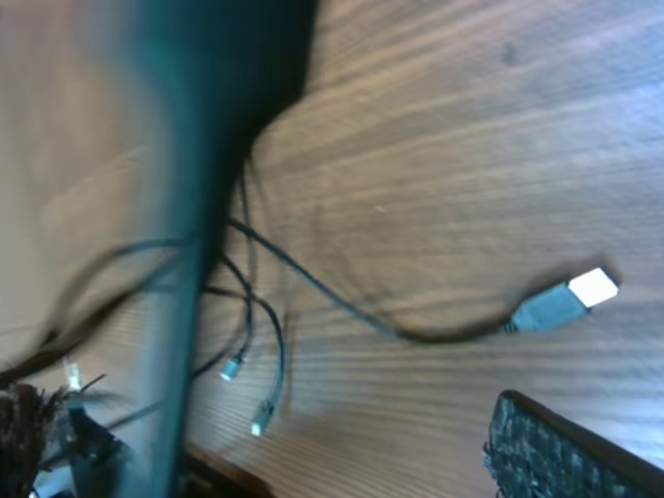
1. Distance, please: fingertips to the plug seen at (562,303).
6.1in
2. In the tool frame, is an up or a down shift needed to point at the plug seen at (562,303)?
down
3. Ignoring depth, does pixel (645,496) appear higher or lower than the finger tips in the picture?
lower
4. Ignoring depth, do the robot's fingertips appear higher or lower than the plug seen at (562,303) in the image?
lower
